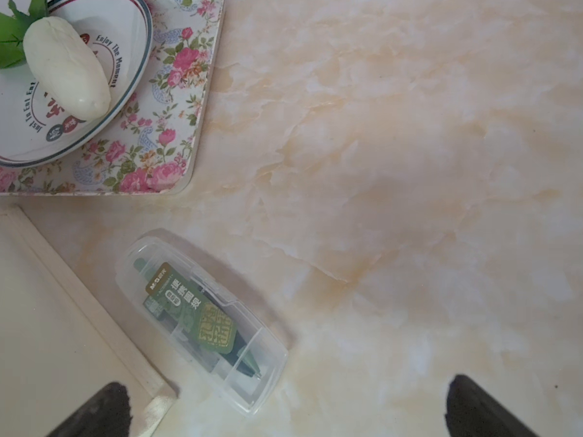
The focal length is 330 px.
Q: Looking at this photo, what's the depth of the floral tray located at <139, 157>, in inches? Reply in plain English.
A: The floral tray located at <139, 157> appears at a camera distance of 11.0 in.
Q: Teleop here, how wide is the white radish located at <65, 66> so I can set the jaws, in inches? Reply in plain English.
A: The estimated width of the white radish located at <65, 66> is 2.0 in.
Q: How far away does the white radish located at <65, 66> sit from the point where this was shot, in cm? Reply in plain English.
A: The estimated depth of the white radish located at <65, 66> from the camera is 26.8 cm.
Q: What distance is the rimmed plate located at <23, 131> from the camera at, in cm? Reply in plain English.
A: Looking through the camera, the rimmed plate located at <23, 131> is about 31.4 cm away.
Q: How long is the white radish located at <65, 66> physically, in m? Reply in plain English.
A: The object referred to as the white radish located at <65, 66> is roughly 0.107 m long.
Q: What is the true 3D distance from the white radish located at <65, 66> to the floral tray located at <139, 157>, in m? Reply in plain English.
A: The direct distance between the white radish located at <65, 66> and the floral tray located at <139, 157> works out to 0.089 m.
